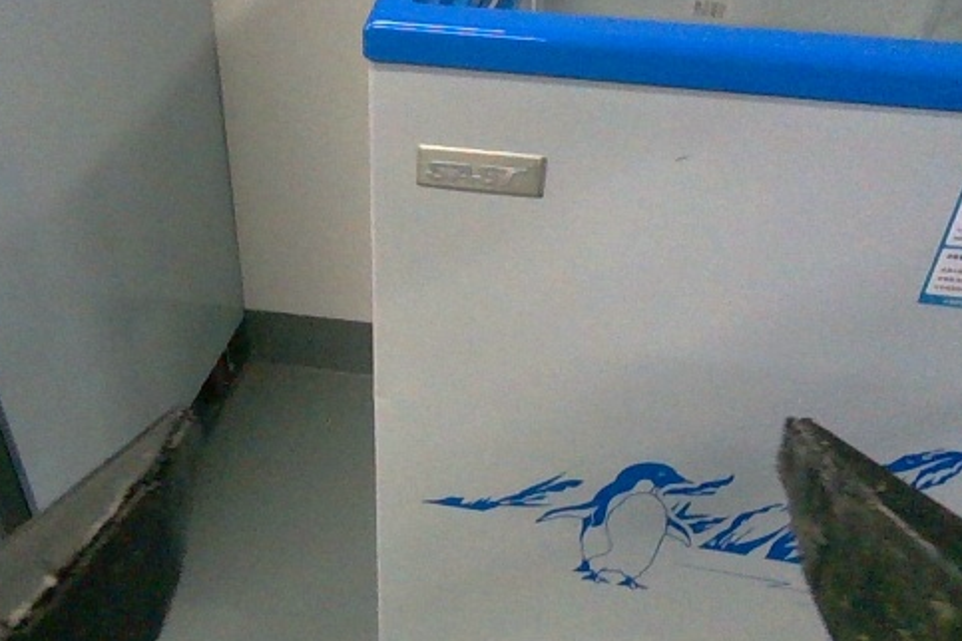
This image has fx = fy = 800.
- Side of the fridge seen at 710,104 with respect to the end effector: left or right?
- Right.
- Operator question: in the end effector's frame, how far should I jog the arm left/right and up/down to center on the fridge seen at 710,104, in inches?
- Right by 5 inches, down by 2 inches.
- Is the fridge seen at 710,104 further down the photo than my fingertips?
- No.
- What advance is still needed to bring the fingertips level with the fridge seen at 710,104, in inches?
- 12 inches.
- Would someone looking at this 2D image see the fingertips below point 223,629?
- No.
